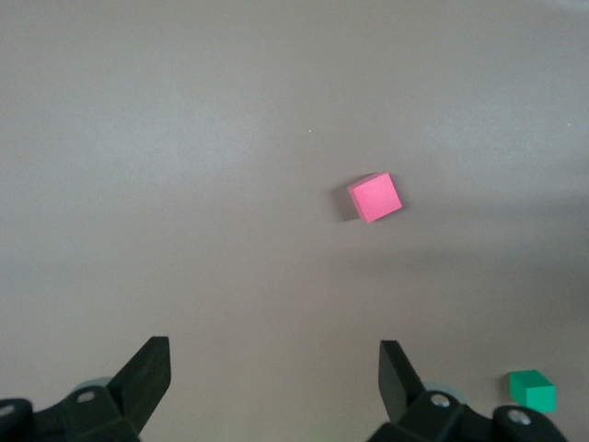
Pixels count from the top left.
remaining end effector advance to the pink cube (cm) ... 39.3
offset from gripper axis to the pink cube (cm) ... 12.9 right, 7.0 up
